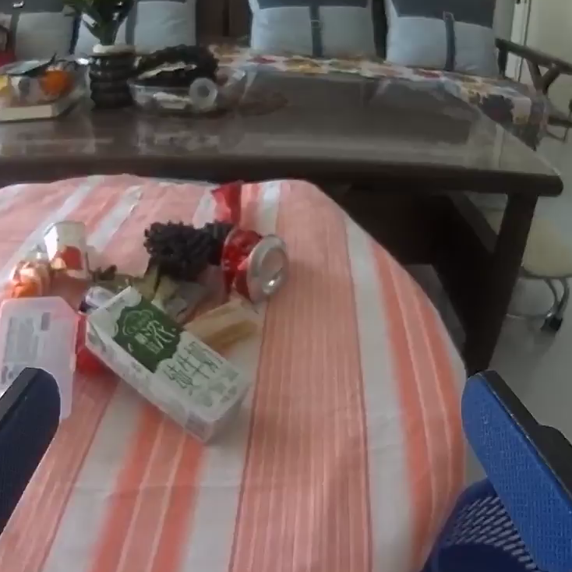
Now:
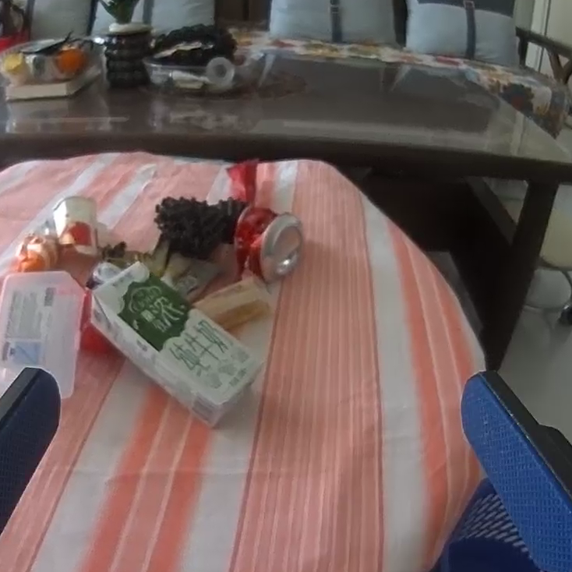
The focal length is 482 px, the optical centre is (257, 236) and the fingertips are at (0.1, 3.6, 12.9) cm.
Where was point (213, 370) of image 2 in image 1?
[204, 389]
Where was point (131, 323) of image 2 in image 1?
[125, 346]
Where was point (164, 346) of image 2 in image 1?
[158, 367]
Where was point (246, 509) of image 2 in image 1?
[240, 520]
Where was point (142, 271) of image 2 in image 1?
[133, 296]
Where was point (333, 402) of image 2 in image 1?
[319, 415]
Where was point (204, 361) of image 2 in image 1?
[196, 380]
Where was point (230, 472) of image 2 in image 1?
[224, 486]
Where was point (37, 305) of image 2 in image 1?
[33, 330]
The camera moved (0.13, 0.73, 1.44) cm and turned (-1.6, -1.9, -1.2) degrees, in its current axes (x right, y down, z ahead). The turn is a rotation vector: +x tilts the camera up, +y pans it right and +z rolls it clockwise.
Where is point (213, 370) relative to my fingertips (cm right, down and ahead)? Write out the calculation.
In image 1: (204, 389)
Lens distortion: small
With the camera's turn undone = (204, 389) rotated by (1.6, 1.9, 1.2) degrees = (217, 373)
Disparity in x = 217 - 213 = 4 px, too small to triangulate
Depth by eye ≈ 29.0 cm
Right of the camera ≈ -2.8 cm
Down from the camera ≈ 8.3 cm
Offset = (right, down, depth) - fingertips = (-2.8, 8.3, 29.0) - (0.1, 3.6, 12.9) = (-2.9, 4.7, 16.1) cm
Would closing now pinch that exact spot? no
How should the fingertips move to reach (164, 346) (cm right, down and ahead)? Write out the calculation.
In image 1: (158, 367)
Lens distortion: small
With the camera's turn undone = (158, 367) rotated by (1.6, 1.9, 1.2) degrees = (173, 350)
Disparity in x = 173 - 164 = 9 px, too small to triangulate
Depth by eye ≈ 29.3 cm
Right of the camera ≈ -5.8 cm
Down from the camera ≈ 6.9 cm
Offset = (right, down, depth) - fingertips = (-5.8, 6.9, 29.3) - (0.1, 3.6, 12.9) = (-5.9, 3.3, 16.4) cm
Would closing now pinch that exact spot? no
